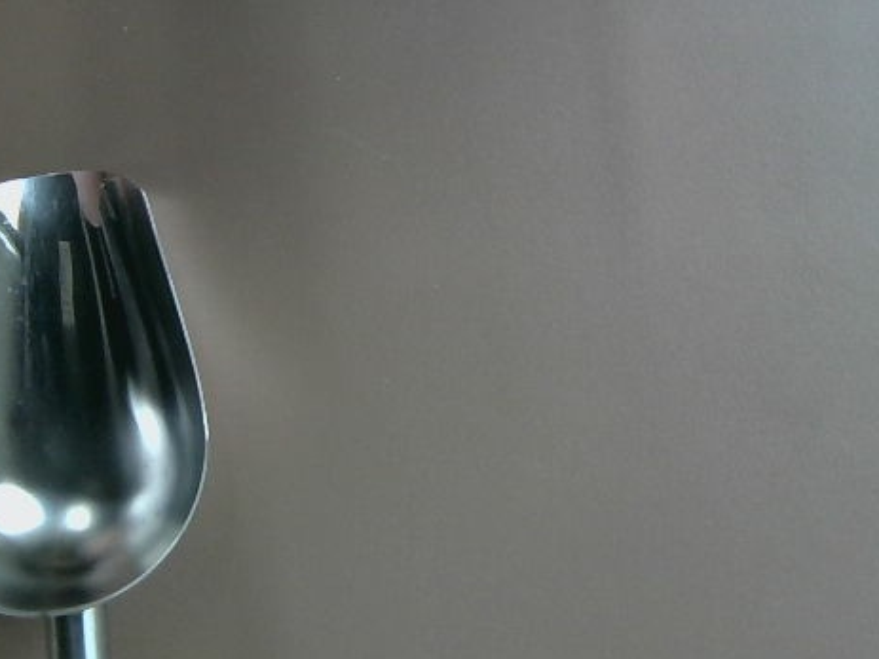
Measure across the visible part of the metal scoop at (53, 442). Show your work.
Physical size: about 14.9 cm
Opposite edges: (32, 613), (89, 170)
Size in pixels = sqrt((89 - 32)^2 + (613 - 170)^2) = 447 px
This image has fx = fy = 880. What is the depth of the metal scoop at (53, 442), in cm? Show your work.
Distance = focal length * physical size / size in pixels = 880 * 14.9 / 447 = 29.3 cm
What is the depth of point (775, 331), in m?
0.343
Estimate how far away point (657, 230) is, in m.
0.340
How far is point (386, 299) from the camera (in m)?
0.332
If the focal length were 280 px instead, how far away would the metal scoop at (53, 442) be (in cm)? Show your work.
Distance = focal length * physical size / size in pixels = 280 * 14.9 / 447 = 9.3 cm
